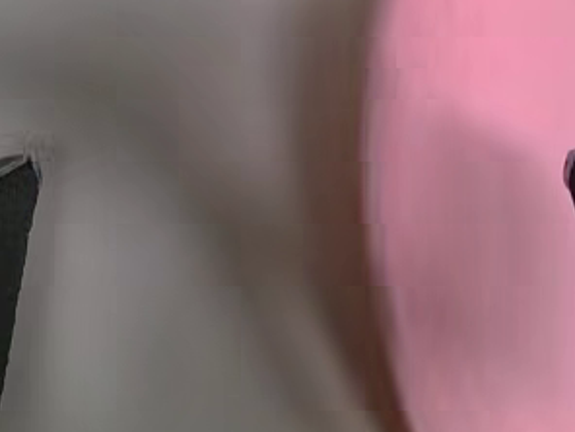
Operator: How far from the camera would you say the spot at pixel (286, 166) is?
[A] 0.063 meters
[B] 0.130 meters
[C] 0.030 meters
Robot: B
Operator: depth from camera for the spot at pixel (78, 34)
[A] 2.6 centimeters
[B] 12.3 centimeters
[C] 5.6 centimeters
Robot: B
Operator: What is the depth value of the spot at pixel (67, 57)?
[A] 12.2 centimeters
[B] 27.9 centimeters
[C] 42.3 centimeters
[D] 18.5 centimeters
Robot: A
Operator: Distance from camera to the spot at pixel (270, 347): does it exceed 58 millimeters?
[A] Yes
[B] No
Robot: A
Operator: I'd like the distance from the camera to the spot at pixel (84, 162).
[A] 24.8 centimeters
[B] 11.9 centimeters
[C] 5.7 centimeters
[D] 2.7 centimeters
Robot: B
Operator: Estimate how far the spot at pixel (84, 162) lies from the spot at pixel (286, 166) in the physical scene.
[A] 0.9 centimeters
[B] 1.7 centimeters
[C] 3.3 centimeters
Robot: C
